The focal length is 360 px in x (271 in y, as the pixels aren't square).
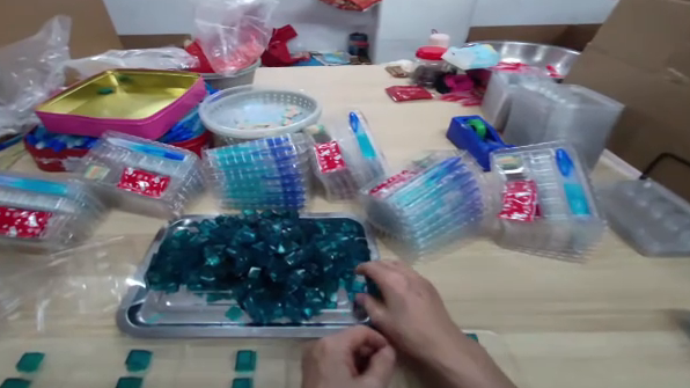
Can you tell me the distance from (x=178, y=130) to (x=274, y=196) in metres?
0.263

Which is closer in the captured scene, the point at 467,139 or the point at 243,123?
the point at 243,123

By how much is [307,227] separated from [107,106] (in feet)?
2.094

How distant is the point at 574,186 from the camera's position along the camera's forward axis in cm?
49.5

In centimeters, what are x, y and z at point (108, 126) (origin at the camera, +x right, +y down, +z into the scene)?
(-42.4, -15.1, 58.6)

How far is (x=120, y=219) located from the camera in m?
0.578

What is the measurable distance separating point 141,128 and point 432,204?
49.8 centimetres

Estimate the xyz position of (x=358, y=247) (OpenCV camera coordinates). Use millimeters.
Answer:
(14, 87, 524)

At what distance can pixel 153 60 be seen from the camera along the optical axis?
667mm

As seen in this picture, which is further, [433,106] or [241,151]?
[433,106]

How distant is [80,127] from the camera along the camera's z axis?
1.982 ft

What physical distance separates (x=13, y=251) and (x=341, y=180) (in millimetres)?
480

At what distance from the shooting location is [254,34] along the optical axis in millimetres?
821

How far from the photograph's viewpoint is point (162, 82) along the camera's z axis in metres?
0.774

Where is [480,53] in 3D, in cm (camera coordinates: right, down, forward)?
(33.5, -44.8, 84.6)

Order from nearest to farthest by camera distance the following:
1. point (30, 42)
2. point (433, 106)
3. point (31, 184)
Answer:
point (31, 184), point (30, 42), point (433, 106)

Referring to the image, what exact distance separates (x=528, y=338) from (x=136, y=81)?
2.984 feet

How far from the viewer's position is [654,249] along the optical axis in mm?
594

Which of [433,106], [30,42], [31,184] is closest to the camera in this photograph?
[31,184]

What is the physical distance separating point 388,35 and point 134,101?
53.09 inches

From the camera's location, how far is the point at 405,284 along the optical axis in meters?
0.412

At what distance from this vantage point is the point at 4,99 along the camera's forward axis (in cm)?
61.1

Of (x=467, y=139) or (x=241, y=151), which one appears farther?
(x=467, y=139)
